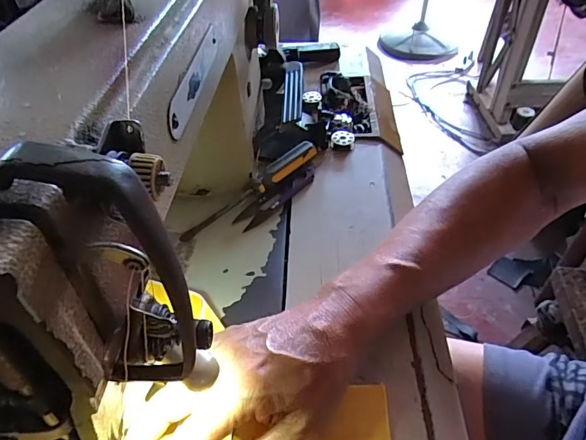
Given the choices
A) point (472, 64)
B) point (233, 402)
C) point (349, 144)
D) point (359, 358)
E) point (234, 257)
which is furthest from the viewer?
point (472, 64)

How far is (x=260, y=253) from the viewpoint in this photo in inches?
15.29

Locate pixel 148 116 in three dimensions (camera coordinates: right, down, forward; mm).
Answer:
(-59, -42, 176)

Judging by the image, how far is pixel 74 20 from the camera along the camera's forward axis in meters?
0.201

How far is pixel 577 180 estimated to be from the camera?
334 millimetres

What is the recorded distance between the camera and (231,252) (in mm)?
387

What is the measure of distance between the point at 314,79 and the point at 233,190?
0.841ft

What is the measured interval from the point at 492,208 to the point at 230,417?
23.8 cm

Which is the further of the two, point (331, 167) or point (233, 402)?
point (331, 167)

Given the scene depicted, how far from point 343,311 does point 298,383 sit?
5.3cm

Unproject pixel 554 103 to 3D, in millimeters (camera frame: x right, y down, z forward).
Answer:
(732, -327, 1271)

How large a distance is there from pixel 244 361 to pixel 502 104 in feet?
6.325

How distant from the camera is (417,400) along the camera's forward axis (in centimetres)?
29.7

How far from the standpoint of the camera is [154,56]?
191 mm

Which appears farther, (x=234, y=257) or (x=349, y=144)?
(x=349, y=144)

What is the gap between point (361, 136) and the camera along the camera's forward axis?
1.662ft

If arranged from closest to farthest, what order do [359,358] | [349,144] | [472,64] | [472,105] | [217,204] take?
[359,358] < [217,204] < [349,144] < [472,105] < [472,64]

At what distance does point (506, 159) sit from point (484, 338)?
1.002 meters

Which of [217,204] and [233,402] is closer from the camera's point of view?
[233,402]

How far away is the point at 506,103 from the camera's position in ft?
6.053

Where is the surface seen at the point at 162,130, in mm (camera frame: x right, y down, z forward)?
(-58, -40, 191)

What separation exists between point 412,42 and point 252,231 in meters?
2.329

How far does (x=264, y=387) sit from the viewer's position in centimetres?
24.0
